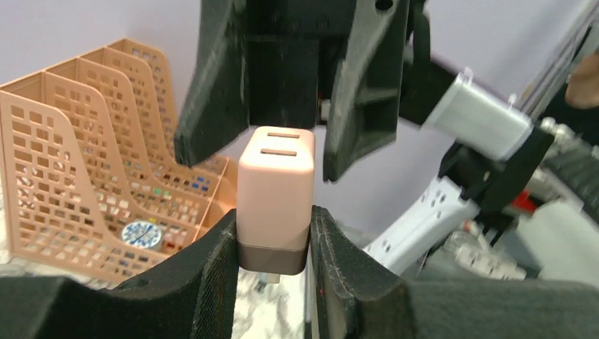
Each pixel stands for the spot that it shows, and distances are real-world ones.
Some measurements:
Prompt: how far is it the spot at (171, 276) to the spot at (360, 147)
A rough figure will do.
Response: 10 centimeters

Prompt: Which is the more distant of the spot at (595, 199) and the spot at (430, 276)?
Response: the spot at (430, 276)

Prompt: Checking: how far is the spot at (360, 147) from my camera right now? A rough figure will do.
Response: 16 centimeters

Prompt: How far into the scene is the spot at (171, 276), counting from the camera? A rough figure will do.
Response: 8 centimeters

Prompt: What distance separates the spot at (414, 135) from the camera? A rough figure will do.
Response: 76 centimeters

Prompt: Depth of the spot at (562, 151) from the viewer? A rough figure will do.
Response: 67 centimeters

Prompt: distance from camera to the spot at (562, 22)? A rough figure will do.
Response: 62 centimeters

